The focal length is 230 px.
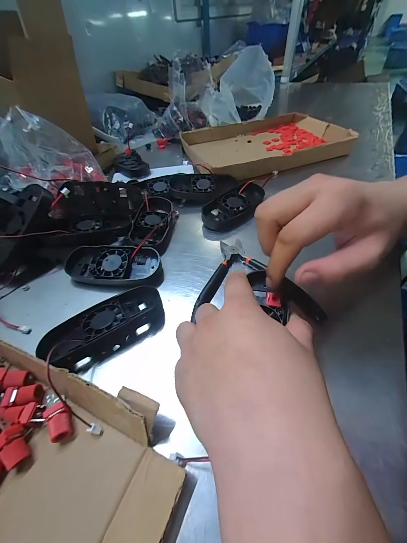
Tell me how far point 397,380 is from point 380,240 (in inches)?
4.69

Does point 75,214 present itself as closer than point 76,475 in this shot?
No

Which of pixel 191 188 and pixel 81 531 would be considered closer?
pixel 81 531

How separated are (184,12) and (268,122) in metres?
0.805

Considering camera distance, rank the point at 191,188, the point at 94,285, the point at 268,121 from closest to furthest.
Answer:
the point at 94,285 → the point at 191,188 → the point at 268,121

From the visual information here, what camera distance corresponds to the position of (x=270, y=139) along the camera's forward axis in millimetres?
550

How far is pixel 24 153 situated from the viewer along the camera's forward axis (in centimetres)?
31.6

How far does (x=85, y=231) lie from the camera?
30.0 centimetres

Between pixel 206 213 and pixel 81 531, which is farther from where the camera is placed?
pixel 206 213

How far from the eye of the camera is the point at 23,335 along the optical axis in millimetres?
237

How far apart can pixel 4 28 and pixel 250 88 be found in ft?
1.950

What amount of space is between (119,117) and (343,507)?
746 mm

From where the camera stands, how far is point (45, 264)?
1.022ft

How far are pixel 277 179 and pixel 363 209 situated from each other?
0.297 metres

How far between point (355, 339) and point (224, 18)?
1.698 metres

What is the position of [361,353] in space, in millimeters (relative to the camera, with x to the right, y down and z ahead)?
(149, 77, 218)

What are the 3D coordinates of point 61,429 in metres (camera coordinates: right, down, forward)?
(-0.100, 0.112, 0.163)

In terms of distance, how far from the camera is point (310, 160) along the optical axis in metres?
0.455

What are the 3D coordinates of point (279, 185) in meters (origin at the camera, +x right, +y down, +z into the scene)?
(0.137, -0.156, 0.418)

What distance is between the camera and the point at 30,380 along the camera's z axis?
7.94 inches

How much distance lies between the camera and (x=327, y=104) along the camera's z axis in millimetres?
1013

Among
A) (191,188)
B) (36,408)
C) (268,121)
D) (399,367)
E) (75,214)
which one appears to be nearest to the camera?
(36,408)

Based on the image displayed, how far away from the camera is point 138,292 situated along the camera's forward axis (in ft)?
0.828
